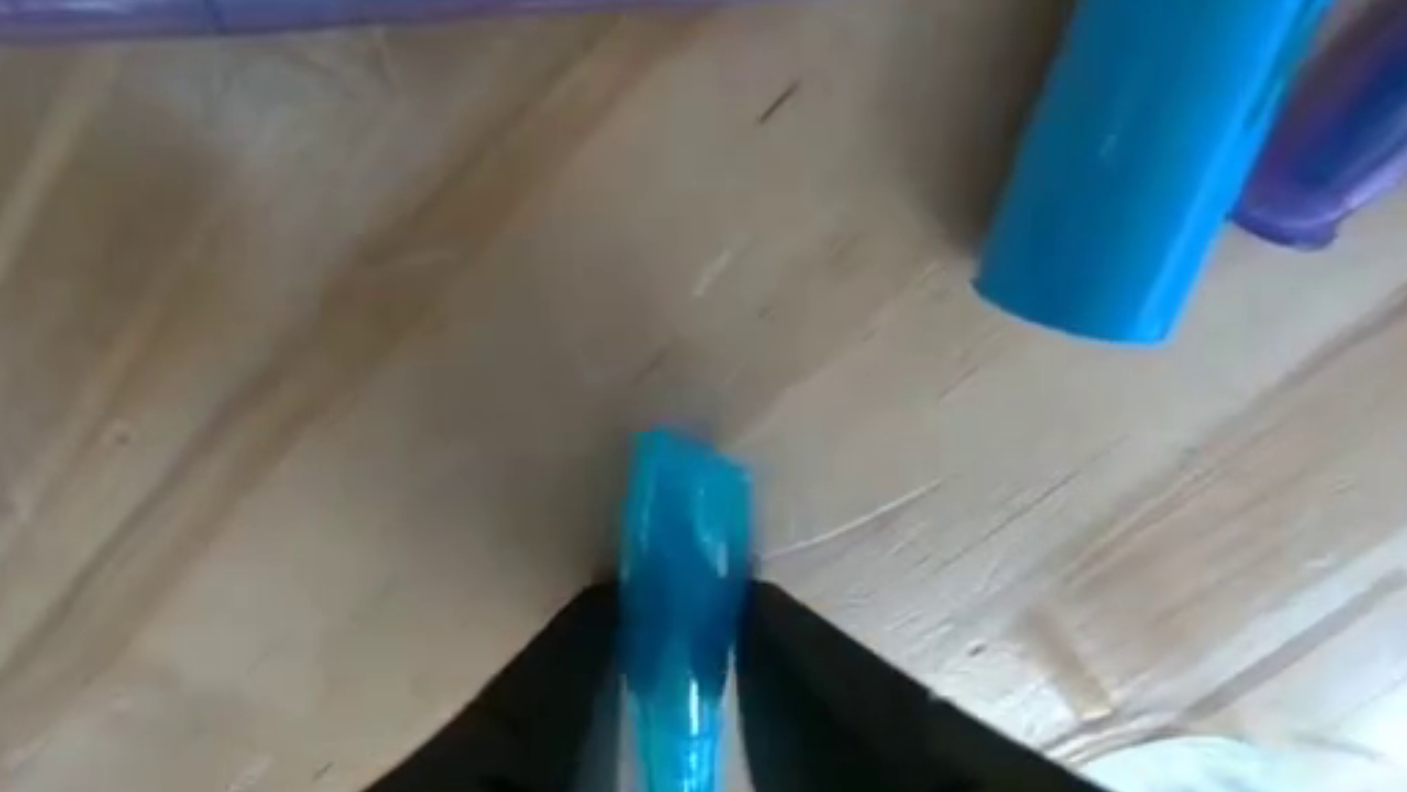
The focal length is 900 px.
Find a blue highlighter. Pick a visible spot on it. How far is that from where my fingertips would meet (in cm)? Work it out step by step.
Where the fingertips would meet: at (685, 618), depth ≈ 10.9 cm
Blue highlighter: at (1183, 48), depth ≈ 6.9 cm
Ahead = object depth - fingertip depth = 6.9 - 10.9 = -4.0 cm
Right of the fingertips ≈ 3.5 cm
Down from the fingertips ≈ -5.1 cm
Distance = √(ahead² + right² + down²) = √((-4.0)² + 3.5² + (-5.1)²) = 7.4 cm
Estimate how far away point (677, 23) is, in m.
0.07
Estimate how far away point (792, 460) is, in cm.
9.4
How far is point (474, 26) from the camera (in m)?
0.07
